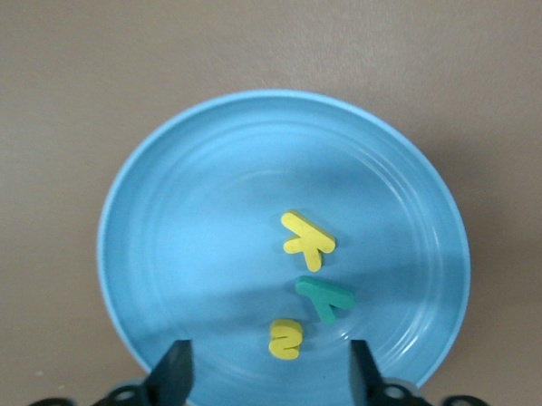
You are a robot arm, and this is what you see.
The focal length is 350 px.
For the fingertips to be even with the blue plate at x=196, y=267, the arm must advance 45 millimeters.
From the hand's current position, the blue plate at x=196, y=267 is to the left.
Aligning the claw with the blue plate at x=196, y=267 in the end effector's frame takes 47 millimeters to the left and 31 millimeters up.
